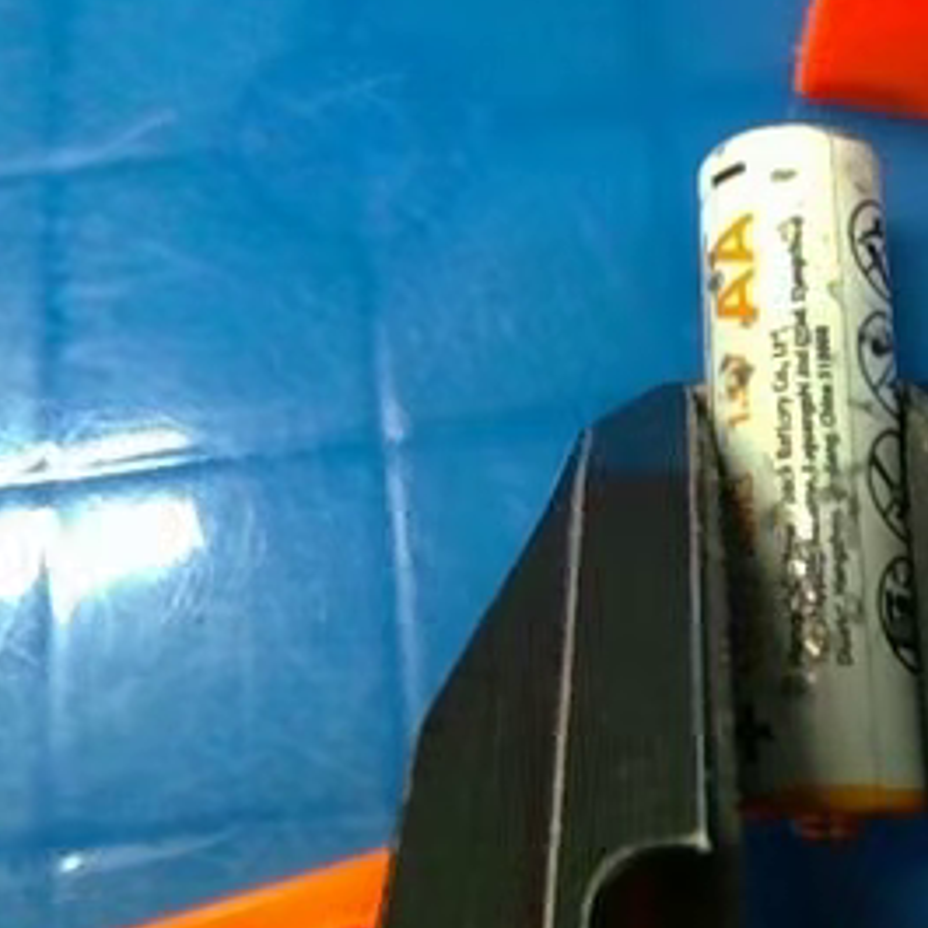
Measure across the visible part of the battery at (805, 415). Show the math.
Physical size ≈ 4.9 cm
Endpoints: (781, 126), (839, 817)
Size in pixels = √((839 − 781)² + (817 − 126)²) = 693 px
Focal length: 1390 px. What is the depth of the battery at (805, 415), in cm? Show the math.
Distance from the camera = focal length × physical size ÷ size in pixels = 1390 × 4.9 ÷ 693 = 9.8 cm
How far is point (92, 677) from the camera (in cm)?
10.3
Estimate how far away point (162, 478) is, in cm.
10.9
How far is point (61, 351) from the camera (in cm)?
11.3
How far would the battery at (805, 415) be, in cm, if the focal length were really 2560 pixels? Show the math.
Distance from the camera = focal length × physical size ÷ size in pixels = 2560 × 4.9 ÷ 693 = 18.1 cm
